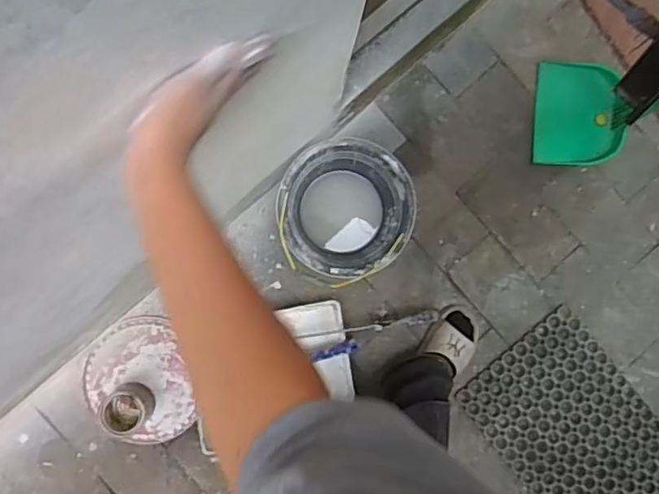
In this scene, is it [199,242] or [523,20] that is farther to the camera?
[523,20]

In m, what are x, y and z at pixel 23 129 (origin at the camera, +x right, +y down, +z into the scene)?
(-0.200, -0.077, 0.379)

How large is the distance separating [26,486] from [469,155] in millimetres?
1286

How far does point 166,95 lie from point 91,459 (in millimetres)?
1147

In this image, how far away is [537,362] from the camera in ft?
4.537

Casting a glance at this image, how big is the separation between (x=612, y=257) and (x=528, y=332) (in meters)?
0.285

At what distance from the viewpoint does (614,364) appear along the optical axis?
139.4 cm

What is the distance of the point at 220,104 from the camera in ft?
1.647

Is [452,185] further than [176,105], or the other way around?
[452,185]

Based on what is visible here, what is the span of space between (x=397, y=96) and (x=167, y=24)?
41.50 inches

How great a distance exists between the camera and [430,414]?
104.8cm

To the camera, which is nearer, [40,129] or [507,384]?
[40,129]

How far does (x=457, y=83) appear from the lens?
4.567 ft

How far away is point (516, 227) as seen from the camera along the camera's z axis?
4.625 ft

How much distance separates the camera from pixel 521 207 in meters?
1.406

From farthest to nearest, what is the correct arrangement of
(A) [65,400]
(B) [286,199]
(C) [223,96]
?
(A) [65,400] → (B) [286,199] → (C) [223,96]

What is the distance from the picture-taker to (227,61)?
19.01 inches

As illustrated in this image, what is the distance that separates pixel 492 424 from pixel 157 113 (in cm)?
118.7

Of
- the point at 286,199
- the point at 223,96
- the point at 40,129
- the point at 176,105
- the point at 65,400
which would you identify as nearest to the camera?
the point at 40,129

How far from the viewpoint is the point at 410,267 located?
4.453 feet

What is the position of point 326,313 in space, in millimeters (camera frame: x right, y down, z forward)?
(-6, 151, 1329)

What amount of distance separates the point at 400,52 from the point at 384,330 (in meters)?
0.622

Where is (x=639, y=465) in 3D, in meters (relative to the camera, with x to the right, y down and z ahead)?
(0.744, 0.521, 1.380)
